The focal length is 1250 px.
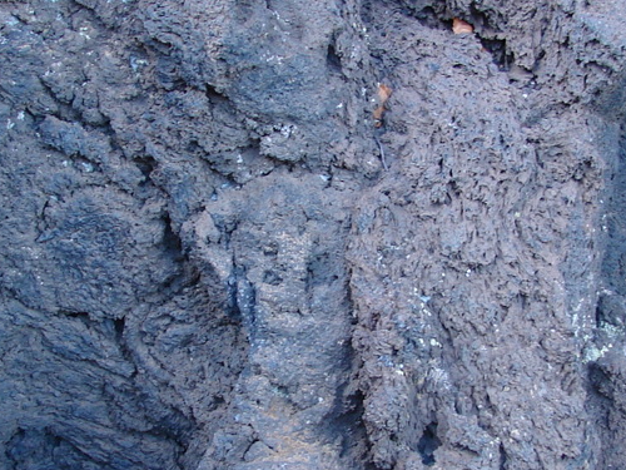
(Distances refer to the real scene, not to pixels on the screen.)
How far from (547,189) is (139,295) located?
2.41 feet

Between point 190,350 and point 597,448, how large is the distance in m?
0.73

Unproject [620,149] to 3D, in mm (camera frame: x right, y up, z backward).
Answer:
(574, 158, -2345)

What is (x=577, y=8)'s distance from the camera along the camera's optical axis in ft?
7.19

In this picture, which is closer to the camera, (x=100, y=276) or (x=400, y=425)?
(x=400, y=425)

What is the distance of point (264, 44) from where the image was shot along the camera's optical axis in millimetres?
2071

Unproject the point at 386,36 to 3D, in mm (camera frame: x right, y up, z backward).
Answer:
(137, 369, -2345)

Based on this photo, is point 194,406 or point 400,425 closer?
point 400,425

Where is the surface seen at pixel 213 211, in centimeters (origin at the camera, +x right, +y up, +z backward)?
(-17, 4, -208)

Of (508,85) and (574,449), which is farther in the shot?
(508,85)

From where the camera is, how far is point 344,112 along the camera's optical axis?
2.11 metres

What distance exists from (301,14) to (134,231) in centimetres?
47

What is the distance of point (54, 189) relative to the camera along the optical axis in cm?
217

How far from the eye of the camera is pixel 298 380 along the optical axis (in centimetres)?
192

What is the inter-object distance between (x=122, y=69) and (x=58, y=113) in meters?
0.13

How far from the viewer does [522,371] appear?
1.86 meters

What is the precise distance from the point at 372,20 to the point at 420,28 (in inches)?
3.6

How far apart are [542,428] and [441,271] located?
0.29 metres

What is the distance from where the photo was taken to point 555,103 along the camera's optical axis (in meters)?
2.15

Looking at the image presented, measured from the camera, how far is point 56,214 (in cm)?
217

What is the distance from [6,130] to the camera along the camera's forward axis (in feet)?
7.00
